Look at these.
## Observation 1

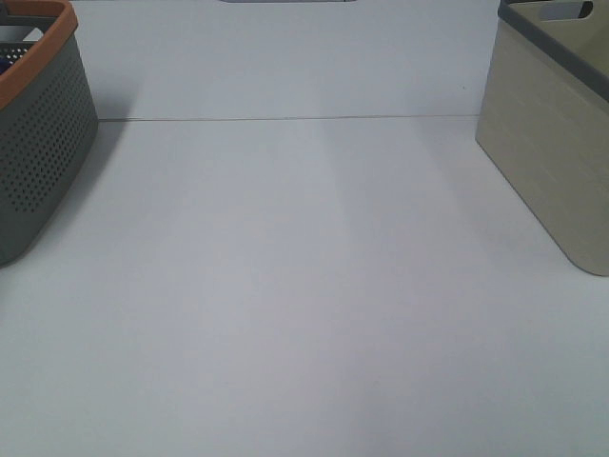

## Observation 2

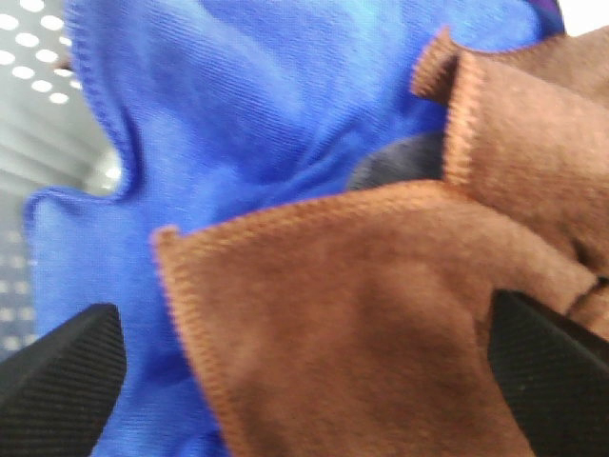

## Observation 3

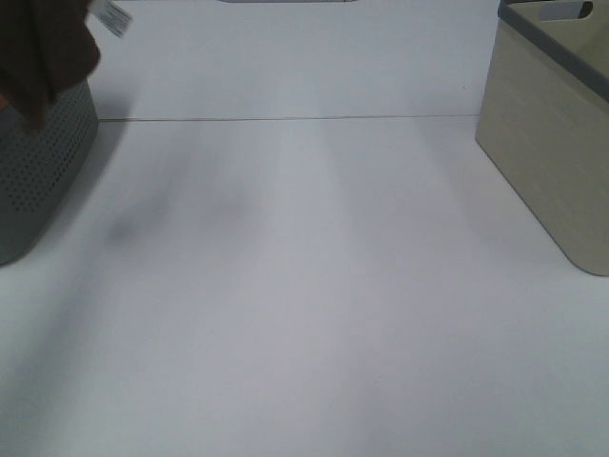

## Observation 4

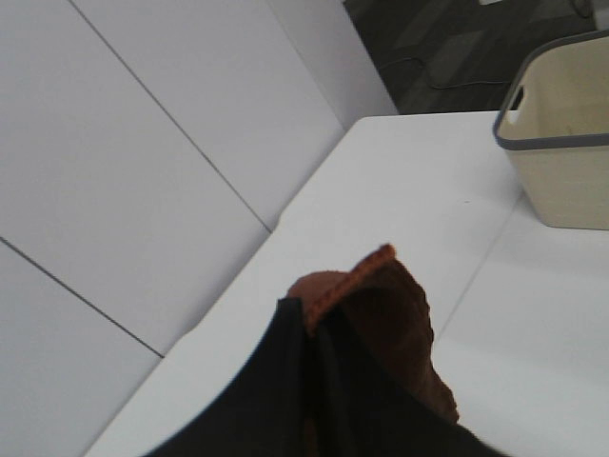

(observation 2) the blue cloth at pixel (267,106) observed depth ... 0.169 metres.
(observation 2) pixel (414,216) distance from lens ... 0.111 metres.
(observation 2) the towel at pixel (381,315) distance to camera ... 0.123 metres.
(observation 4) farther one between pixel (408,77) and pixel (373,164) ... Pixel (408,77).
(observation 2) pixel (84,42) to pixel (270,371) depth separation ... 0.033 metres.
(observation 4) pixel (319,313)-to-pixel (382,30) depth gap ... 3.147 metres.
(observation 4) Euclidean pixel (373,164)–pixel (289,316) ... 1.061 metres.
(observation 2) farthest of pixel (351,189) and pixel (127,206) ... Pixel (127,206).
